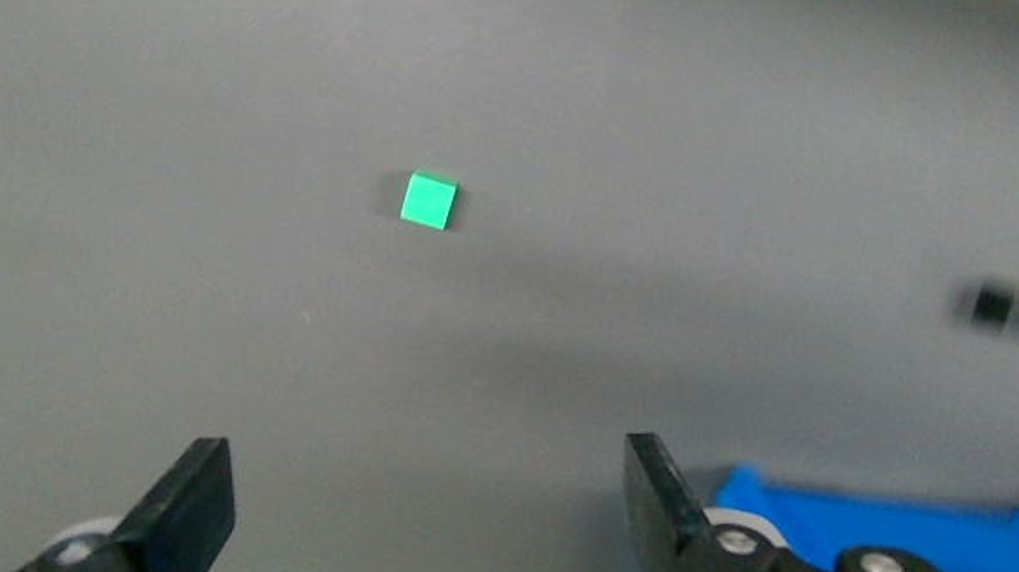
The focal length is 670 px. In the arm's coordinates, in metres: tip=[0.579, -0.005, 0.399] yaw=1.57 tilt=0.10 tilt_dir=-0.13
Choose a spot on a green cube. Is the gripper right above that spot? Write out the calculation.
Green cube: at (428, 203)
Where the gripper would land: (466, 213)
Offset right in the picture: about -0.030 m
Offset up in the picture: about 0.011 m
Picture right, in the arm's axes = (cos(yaw), sin(yaw)) = (cos(1.57), sin(1.57)) = (0.001, 1.000)
Picture up, in the arm's axes = (-sin(yaw), cos(yaw)) = (-1.000, 0.001)
Move = offset right * picture right + offset up * picture up = -0.030 * (0.001, 1.000) + 0.011 * (-1.000, 0.001) = (-0.011, -0.030) m
Target = tip + move = (0.579, -0.005) + (-0.011, -0.030) = (0.568, -0.035) m
Length of the move = sqrt((-0.011)^2 + (-0.030)^2) = 0.032 m
Lined up (within 0.02 m)? 0.032 >= 0.02, so no
